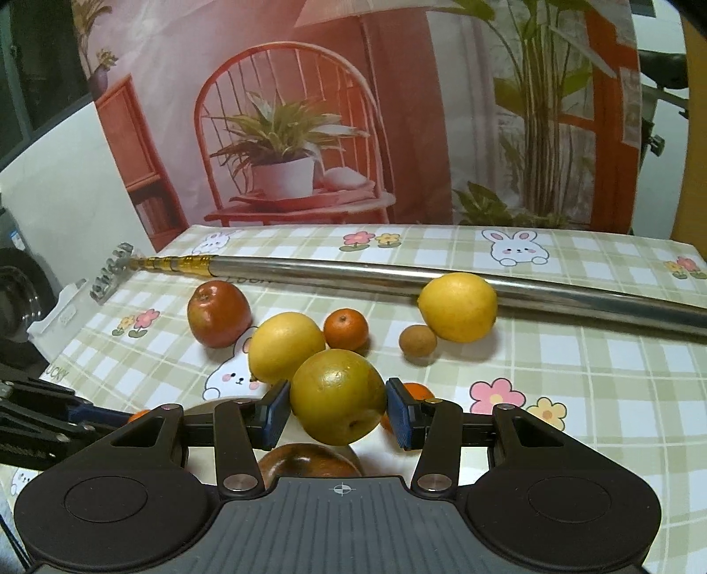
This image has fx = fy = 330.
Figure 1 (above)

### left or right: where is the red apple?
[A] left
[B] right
[A] left

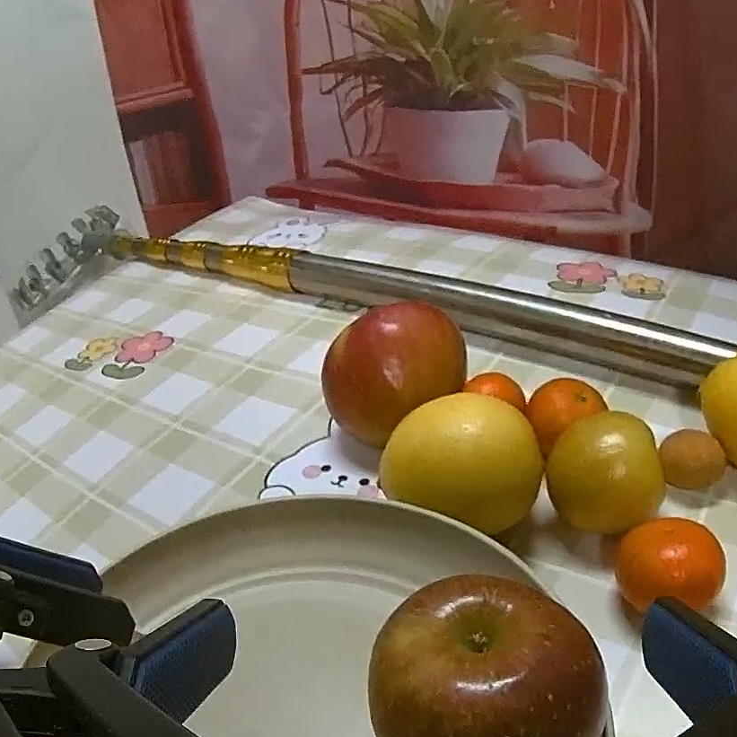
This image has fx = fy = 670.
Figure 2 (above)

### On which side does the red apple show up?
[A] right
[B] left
[A] right

